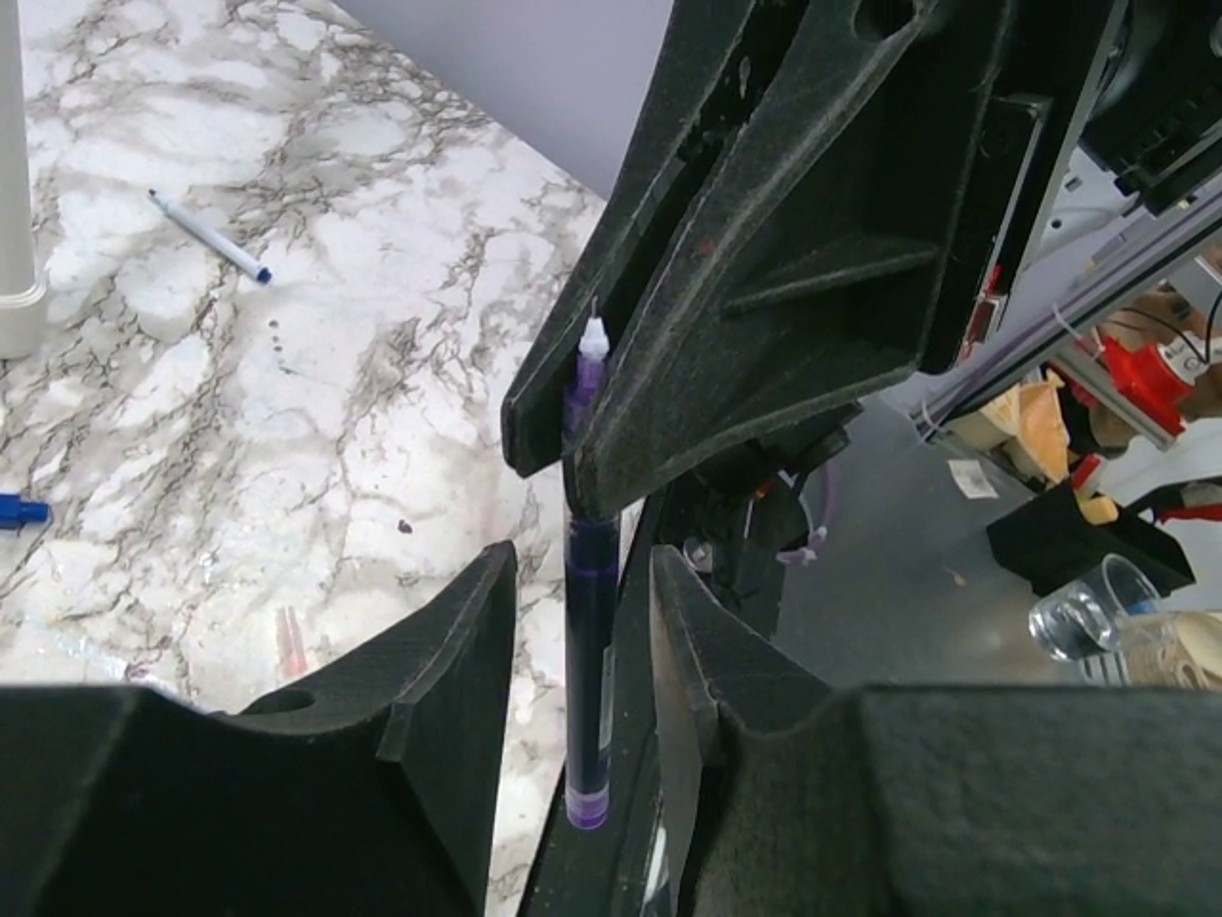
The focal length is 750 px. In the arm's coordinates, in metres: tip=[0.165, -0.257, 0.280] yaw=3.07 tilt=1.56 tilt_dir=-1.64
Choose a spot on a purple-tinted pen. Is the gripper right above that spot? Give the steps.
Purple-tinted pen: pixel (592, 543)
Where the gripper would land: (583, 562)
Error right in the image ~ -0.007 m
Error up in the image ~ -0.009 m, ignoring height (the point only appears above the landing spot because of the viewpoint)
Image right, in the arm's axes = (cos(yaw), sin(yaw)) = (cos(3.07), sin(3.07)) = (-0.997, 0.072)
Image up, in the arm's axes = (-sin(yaw), cos(yaw)) = (-0.072, -0.997)
Move = error right * image right + error up * image up = -0.007 * (-0.997, 0.072) + (-0.009) * (-0.072, -0.997) = (0.008, 0.008) m
Target = tip + move = (0.165, -0.257) + (0.008, 0.008) = (0.173, -0.249) m
Distance to move = sqrt(0.008**2 + 0.008**2) = 0.011 m
Lined up (within 0.02 m)? 0.011 < 0.02, so yes
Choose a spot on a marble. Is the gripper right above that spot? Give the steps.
Marble: pixel (256, 457)
Where the gripper would land: (583, 562)
Error right in the image ~ -0.076 m
Error up in the image ~ 0.187 m
Image right, in the arm's axes = (cos(yaw), sin(yaw)) = (cos(3.07), sin(3.07)) = (-0.997, 0.072)
Image up, in the arm's axes = (-sin(yaw), cos(yaw)) = (-0.072, -0.997)
Move = error right * image right + error up * image up = -0.076 * (-0.997, 0.072) + 0.187 * (-0.072, -0.997) = (0.062, -0.192) m
Target = tip + move = (0.165, -0.257) + (0.062, -0.192) = (0.227, -0.449) m
Distance to move = sqrt(0.062**2 + (-0.192)**2) = 0.202 m
Lined up (within 0.02 m)? 0.202 >= 0.02, so no
